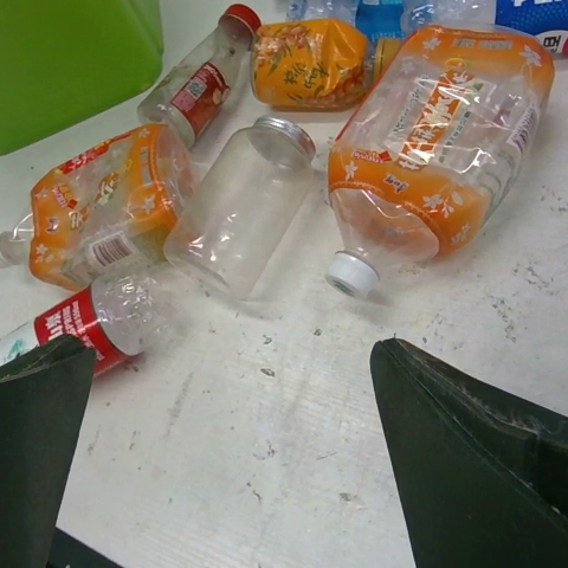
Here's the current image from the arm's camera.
Operator: If the image were cropped to keep only x < width / 2, would the orange bottle at [433, 141] be cut out?
Robot: yes
Operator: Would you need to subtract from the orange bottle at [433, 141]'s x-coordinate to reach the centre's x?
Robot: yes
